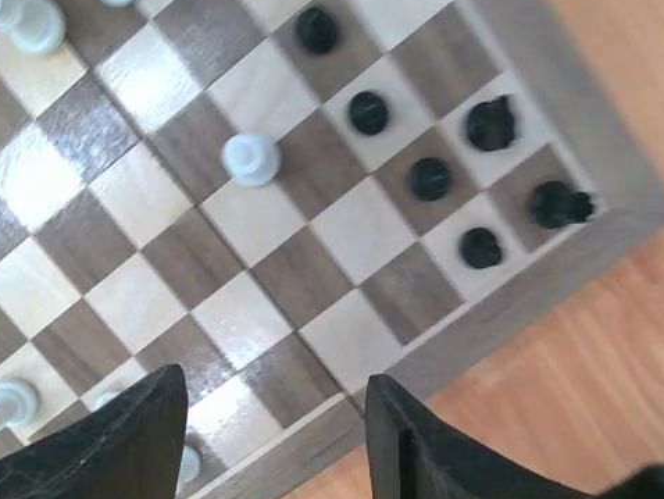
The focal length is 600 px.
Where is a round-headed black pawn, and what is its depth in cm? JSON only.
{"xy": [317, 28], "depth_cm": 20.5}
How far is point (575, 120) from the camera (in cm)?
21.7
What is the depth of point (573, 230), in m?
0.225
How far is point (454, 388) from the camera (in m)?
0.265
